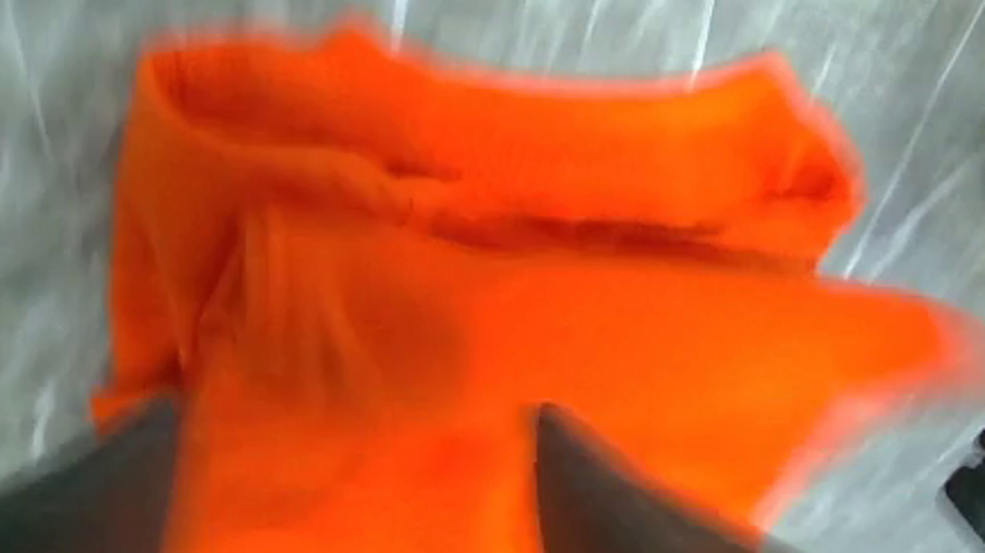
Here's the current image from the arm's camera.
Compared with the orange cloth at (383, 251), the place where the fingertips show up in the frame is lower.
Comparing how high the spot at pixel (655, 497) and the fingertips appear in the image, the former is lower.
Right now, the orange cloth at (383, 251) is 2.2 inches from the gripper tips.
